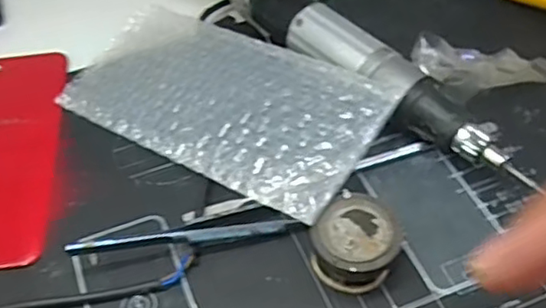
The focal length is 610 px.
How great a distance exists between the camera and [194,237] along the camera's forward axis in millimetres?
277

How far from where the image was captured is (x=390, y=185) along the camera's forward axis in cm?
30.9

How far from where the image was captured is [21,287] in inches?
10.87

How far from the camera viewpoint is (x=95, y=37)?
0.387 m

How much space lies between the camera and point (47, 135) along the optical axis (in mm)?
333

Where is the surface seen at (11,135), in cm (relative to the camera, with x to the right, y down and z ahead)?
(-14.6, -1.0, 33.3)

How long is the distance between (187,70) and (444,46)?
0.466 ft

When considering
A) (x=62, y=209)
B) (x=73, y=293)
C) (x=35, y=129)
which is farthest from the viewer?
(x=35, y=129)

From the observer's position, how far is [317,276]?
0.276 meters

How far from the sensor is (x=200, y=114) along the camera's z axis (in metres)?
0.310

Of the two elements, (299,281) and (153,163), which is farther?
(153,163)

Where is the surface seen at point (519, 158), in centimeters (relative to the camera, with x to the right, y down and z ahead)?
(12.4, 0.3, 31.6)

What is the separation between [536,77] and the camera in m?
0.344

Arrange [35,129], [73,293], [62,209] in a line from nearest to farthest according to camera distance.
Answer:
[73,293]
[62,209]
[35,129]

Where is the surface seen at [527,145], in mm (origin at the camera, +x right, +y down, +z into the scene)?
(131, -4, 322)

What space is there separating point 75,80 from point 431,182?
0.209 metres

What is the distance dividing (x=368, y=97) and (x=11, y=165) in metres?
0.190

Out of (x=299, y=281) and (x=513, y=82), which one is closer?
(x=299, y=281)

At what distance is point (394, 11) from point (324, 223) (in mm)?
183

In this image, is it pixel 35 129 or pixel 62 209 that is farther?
pixel 35 129

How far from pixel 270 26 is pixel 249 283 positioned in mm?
158

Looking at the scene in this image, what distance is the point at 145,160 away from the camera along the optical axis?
320mm
